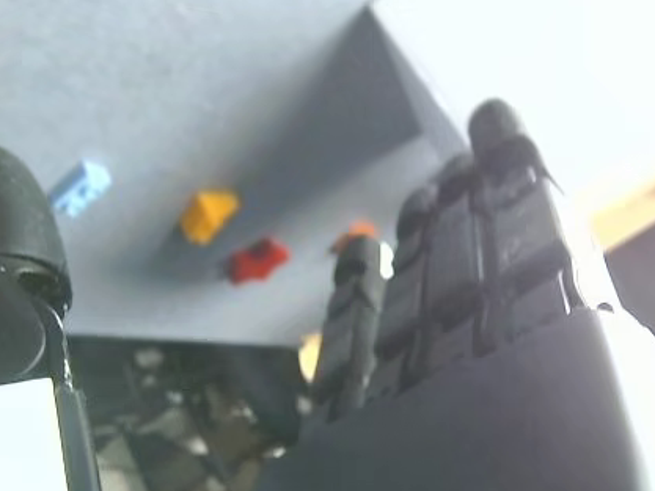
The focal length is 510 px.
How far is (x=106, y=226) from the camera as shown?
361mm

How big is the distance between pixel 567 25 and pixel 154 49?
0.659 ft

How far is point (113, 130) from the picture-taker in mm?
294

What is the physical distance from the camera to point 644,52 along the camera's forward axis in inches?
9.67

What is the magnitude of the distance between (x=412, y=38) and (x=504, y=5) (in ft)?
0.161

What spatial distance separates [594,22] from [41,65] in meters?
0.256

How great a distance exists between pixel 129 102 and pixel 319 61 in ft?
0.369

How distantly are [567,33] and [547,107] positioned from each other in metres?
0.040

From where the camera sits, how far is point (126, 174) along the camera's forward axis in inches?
12.91

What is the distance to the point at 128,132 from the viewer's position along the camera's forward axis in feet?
0.983

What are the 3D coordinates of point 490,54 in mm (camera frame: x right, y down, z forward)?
(83, -97, 271)

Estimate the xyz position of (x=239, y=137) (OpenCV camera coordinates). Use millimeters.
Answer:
(-56, -69, 350)

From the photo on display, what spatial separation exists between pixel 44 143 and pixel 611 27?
28.6 centimetres

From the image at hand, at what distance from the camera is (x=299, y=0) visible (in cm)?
28.1

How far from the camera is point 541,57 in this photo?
0.262 m

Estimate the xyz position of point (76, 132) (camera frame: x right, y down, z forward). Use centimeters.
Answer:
(-12.9, -5.7, 28.2)

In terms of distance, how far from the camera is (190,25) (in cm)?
26.3

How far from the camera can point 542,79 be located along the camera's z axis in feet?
0.848
